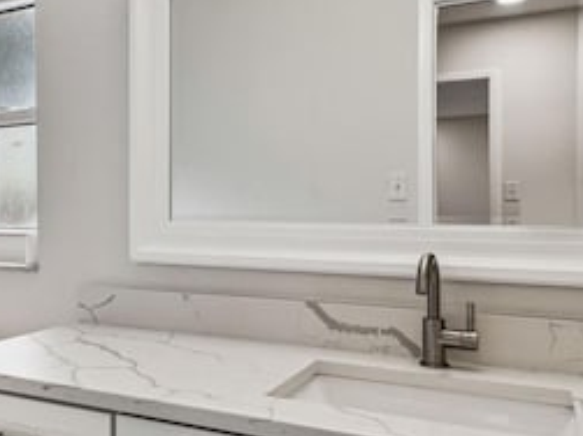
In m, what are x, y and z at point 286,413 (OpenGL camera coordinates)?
(-0.02, -0.30, -1.05)

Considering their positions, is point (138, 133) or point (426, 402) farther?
point (138, 133)

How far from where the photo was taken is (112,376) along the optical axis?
1.20 meters

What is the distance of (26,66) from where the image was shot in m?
2.06

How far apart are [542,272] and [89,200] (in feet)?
3.57

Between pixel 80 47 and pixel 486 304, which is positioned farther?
pixel 80 47

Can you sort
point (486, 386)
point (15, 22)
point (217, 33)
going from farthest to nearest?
point (15, 22) → point (217, 33) → point (486, 386)

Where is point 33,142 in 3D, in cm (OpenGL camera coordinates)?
(-84, 25, -204)

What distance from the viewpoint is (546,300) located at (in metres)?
1.45

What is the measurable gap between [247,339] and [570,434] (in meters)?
0.69

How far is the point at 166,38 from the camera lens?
5.55ft

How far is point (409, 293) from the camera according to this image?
1.53 metres

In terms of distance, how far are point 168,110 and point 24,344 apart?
69cm

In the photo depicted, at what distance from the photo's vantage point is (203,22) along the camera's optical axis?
1667 millimetres

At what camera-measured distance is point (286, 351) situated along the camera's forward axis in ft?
4.95

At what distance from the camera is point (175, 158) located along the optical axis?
1696 mm

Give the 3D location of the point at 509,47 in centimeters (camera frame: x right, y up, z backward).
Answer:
(42, 34, -147)

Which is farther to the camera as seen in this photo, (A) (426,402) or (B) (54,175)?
(B) (54,175)

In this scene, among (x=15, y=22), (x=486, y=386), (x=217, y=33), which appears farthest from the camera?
(x=15, y=22)

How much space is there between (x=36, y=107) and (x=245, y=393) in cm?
118

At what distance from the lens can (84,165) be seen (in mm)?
1776

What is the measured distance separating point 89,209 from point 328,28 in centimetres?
78

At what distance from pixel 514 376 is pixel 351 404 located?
0.99 ft
